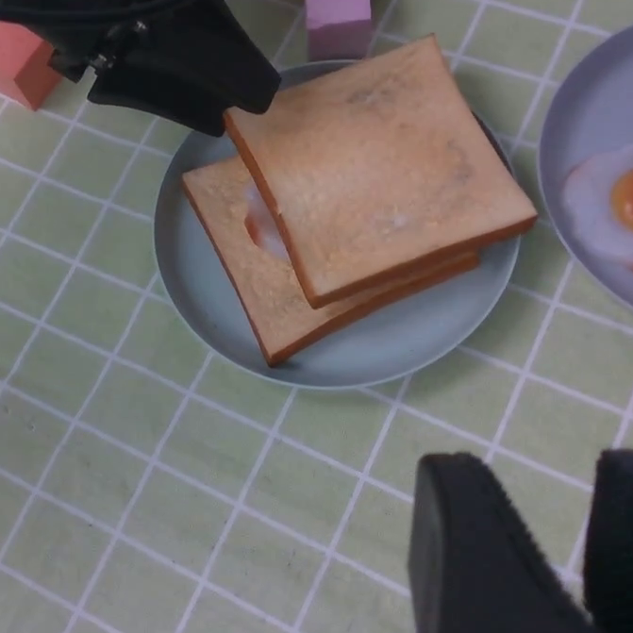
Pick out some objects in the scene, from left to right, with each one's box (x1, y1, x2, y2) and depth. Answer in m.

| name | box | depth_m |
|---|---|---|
| gray plate | [154, 61, 519, 389] | 0.428 |
| fried egg | [244, 181, 290, 260] | 0.443 |

